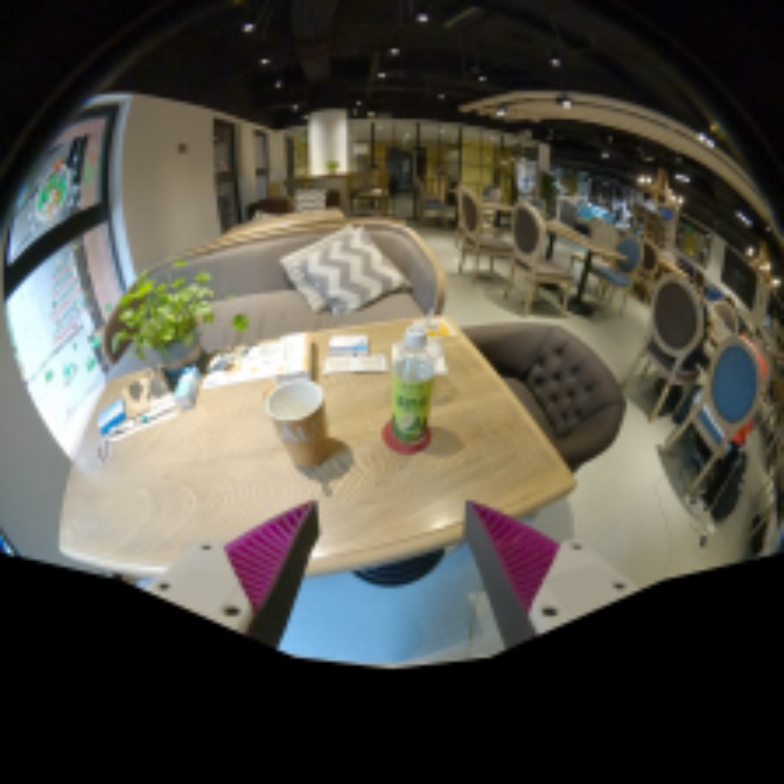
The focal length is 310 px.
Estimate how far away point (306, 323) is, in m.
1.316
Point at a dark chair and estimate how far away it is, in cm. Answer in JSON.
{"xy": [561, 379], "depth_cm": 93.3}
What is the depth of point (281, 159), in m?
4.340
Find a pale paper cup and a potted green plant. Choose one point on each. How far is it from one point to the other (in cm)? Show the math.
Pale paper cup: pixel (302, 421), depth ≈ 41.8 cm
Potted green plant: pixel (162, 323), depth ≈ 55.1 cm
Gap across the image ≈ 46.1 cm
Depth gap = 55.1 - 41.8 = 13.3 cm
Total distance = √(gap across the image² + depth gap²) = √(46.1² + 13.3²) = 48.0 cm
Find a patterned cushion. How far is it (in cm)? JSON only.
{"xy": [344, 271], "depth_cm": 135.1}
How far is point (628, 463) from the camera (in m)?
1.304
